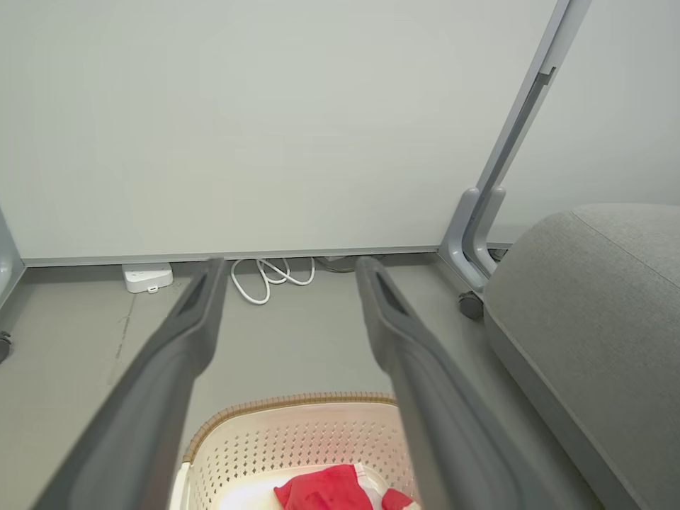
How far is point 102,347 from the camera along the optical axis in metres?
0.567

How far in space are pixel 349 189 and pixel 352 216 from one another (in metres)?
0.068

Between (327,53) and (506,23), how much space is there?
1.047 ft

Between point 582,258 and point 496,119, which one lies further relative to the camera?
point 496,119

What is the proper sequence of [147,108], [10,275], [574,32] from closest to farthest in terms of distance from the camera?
1. [147,108]
2. [10,275]
3. [574,32]

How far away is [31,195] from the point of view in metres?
0.520

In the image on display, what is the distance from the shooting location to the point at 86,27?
414 mm

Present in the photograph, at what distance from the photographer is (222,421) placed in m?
0.372

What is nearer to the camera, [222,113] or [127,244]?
[222,113]

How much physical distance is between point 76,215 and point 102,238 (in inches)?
2.43

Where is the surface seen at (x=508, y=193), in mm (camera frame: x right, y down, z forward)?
(399, -147, 865)

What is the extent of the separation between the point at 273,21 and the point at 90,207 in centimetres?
44.0

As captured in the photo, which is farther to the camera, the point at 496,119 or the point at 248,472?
the point at 496,119

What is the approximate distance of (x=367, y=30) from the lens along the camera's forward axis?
21.10 inches

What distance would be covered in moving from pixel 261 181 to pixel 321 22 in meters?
0.279

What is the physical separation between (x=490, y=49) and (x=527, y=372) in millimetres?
557

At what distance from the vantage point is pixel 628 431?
0.441 meters

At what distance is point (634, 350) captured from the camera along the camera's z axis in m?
0.440

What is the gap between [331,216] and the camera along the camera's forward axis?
0.739 metres

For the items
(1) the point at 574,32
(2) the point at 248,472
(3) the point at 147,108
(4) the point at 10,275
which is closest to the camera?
(2) the point at 248,472

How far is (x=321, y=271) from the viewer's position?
0.855 meters

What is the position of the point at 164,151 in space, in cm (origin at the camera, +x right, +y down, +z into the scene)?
(-29.5, -17.4, 54.9)

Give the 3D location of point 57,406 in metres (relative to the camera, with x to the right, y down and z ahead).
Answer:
(-0.424, 0.231, 0.473)
